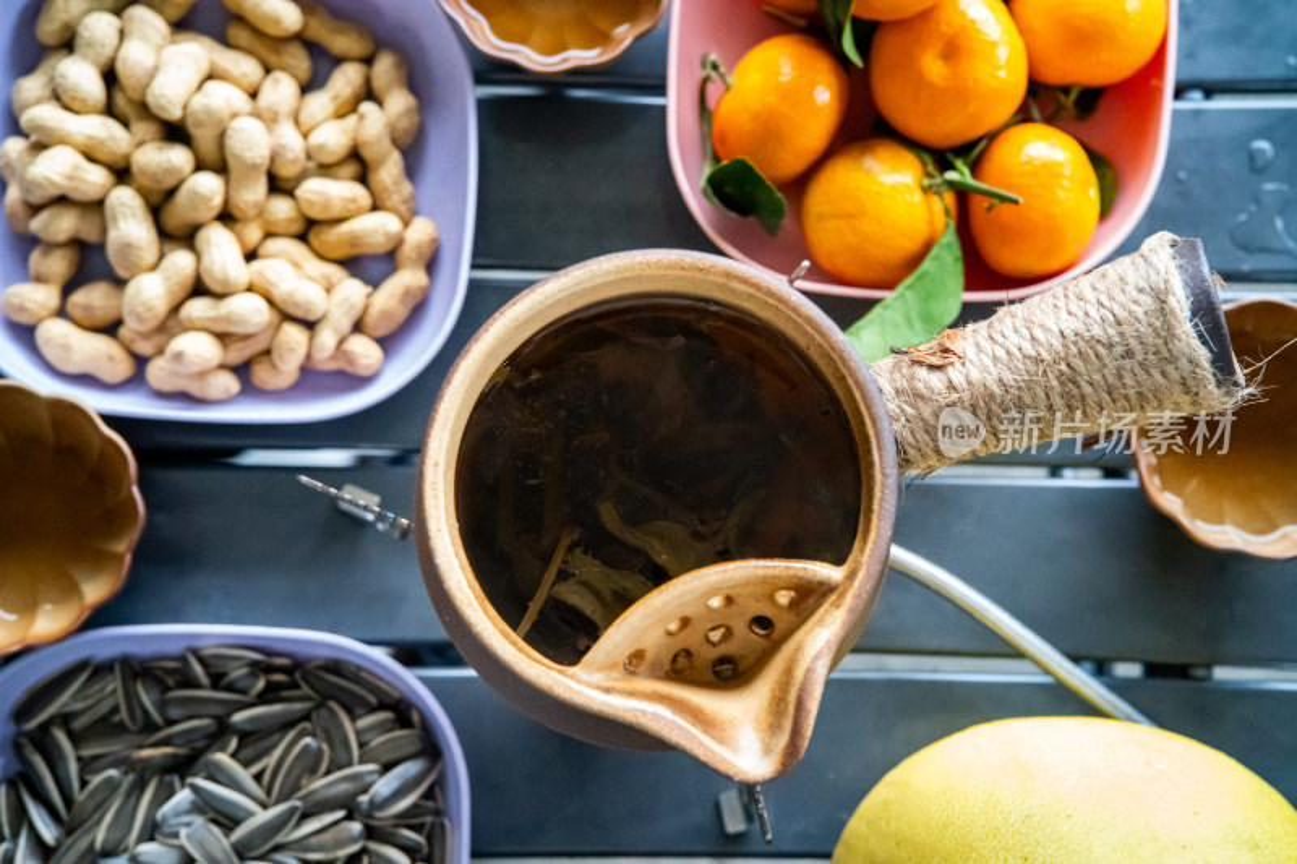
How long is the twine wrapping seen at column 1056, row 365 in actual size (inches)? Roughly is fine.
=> 3 inches
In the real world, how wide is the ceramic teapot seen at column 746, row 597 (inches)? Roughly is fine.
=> 5 inches
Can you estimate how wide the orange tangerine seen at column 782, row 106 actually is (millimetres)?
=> 40 millimetres
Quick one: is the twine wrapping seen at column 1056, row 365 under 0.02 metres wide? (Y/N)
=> N
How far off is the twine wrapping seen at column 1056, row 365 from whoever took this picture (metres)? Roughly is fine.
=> 0.35 metres
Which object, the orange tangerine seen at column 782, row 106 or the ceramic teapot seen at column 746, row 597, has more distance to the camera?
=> the orange tangerine
